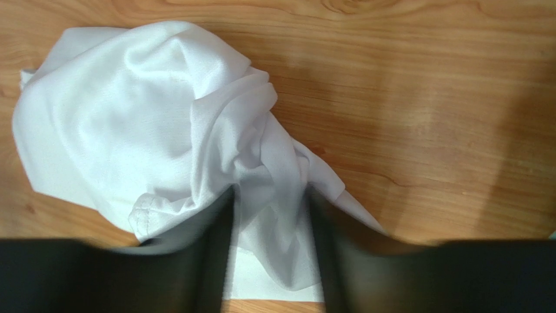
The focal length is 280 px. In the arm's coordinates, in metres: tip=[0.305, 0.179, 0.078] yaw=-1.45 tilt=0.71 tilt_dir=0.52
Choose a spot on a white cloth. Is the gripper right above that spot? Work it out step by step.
White cloth: pixel (147, 128)
Spot straight below the gripper: (273, 187)
Gap right in the image ≈ -0.093 m
Gap up in the image ≈ 0.026 m
Image right, in the arm's axes = (cos(yaw), sin(yaw)) = (cos(-1.45), sin(-1.45)) = (0.121, -0.993)
Image up, in the arm's axes = (-sin(yaw), cos(yaw)) = (0.993, 0.121)
Move = gap right × image right + gap up × image up = -0.093 × (0.121, -0.993) + 0.026 × (0.993, 0.121) = (0.015, 0.095) m
Target = tip + move = (0.305, 0.179) + (0.015, 0.095) = (0.320, 0.274) m
Length of the move = √(0.015² + 0.095²) = 0.096 m
Lined up (within 0.02 m)? 0.096 ≥ 0.02, so no
